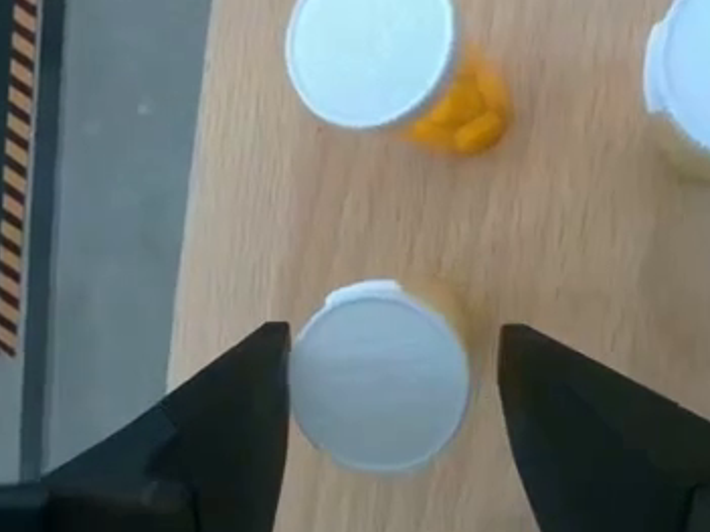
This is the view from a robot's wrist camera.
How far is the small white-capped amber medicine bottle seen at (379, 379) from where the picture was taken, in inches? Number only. 3.8
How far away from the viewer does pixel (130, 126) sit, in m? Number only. 1.363
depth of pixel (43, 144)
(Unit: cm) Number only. 145.6
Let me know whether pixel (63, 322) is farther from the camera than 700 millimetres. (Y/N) Y
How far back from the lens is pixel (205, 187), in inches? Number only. 6.9
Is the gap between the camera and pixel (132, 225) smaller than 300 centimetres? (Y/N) Y
